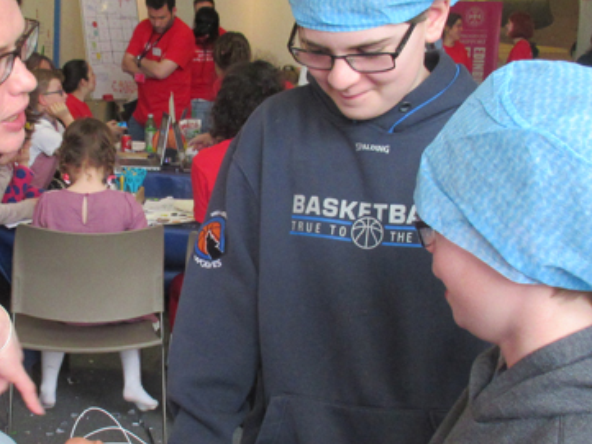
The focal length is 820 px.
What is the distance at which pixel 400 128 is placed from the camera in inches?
49.1

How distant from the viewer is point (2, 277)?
12.4 ft

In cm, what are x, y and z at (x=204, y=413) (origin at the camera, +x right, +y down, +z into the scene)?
(-14, 30, 126)

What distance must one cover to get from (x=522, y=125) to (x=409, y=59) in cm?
39

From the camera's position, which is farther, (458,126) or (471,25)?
(471,25)

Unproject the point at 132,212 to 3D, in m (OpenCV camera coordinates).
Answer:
(-0.70, -0.04, 3.44)

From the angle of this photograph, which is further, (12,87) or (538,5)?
(538,5)

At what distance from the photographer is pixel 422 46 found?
122 cm

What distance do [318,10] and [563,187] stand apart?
0.46 meters

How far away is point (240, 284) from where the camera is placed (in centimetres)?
130

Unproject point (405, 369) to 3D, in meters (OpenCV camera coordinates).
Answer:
(0.16, 0.22, 1.25)

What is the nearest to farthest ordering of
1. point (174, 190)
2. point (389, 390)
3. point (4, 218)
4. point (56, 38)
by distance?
point (389, 390) → point (4, 218) → point (174, 190) → point (56, 38)

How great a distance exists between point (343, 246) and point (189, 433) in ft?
1.21

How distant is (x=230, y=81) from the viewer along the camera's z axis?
3.54 m

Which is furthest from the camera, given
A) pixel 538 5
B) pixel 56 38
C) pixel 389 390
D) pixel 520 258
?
pixel 538 5

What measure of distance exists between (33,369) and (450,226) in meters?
3.39

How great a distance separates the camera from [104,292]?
10.1 ft

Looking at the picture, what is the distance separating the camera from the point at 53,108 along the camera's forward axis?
14.8 ft

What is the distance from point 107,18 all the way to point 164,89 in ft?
3.84

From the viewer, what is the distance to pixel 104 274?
10.1 ft

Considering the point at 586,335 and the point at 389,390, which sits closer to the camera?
the point at 586,335

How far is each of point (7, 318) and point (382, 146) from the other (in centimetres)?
60

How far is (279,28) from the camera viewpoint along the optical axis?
11.7 meters
